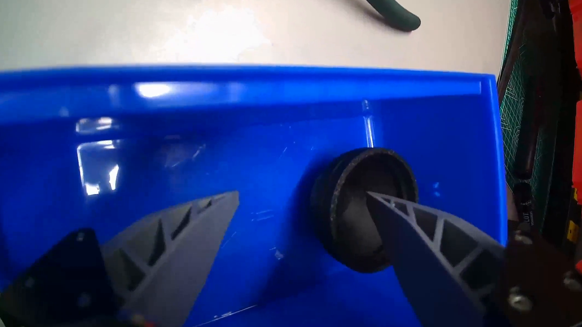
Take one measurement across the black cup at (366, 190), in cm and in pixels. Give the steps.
Actual size ~ 5.9 cm
Opposite edges: (336, 259), (385, 148)
Size in the image = sqrt((385 - 336)**2 + (259 - 148)**2) = 121 px
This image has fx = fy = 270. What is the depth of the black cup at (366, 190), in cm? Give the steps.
Depth = focal length * actual size / size in the image = 270 * 5.9 / 121 = 13.2 cm
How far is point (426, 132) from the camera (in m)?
0.148
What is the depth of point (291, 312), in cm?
12.4
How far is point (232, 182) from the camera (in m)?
0.124
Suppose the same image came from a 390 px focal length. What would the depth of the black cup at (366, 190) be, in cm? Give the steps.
Depth = focal length * actual size / size in the image = 390 * 5.9 / 121 = 19.0 cm
